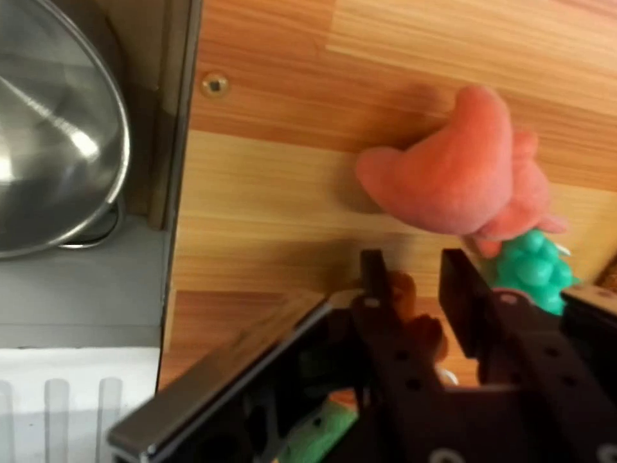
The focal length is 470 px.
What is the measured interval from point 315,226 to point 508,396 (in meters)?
0.093

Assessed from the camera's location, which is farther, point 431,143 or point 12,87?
point 12,87

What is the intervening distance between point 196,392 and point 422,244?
114 mm

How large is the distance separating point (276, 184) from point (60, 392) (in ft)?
0.367

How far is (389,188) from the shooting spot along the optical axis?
145 mm

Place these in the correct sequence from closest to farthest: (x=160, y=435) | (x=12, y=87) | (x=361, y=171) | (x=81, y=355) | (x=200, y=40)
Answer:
(x=160, y=435), (x=200, y=40), (x=361, y=171), (x=81, y=355), (x=12, y=87)

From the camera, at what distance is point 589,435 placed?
0.070 m

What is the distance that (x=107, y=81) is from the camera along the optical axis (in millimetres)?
167

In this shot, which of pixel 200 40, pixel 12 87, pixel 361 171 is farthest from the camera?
pixel 12 87

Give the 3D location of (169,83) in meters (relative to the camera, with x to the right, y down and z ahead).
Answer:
(-0.063, -0.068, 0.221)

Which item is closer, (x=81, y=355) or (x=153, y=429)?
(x=153, y=429)

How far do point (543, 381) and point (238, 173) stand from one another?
0.345 feet

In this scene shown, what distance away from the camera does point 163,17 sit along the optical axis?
0.208 meters

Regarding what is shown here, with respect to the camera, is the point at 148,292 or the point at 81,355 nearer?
the point at 81,355

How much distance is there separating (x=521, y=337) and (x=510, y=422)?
21 mm

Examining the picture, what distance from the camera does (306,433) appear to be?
108mm

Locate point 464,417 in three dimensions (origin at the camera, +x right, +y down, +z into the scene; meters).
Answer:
(0.026, 0.031, 0.078)

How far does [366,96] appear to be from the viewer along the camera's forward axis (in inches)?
5.89

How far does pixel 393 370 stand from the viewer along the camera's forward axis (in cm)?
9.2

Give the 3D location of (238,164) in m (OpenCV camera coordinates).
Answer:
(-0.022, -0.021, 0.151)

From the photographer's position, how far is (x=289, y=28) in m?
0.136

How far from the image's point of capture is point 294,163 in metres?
0.155

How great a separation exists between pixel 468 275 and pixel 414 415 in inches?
2.79
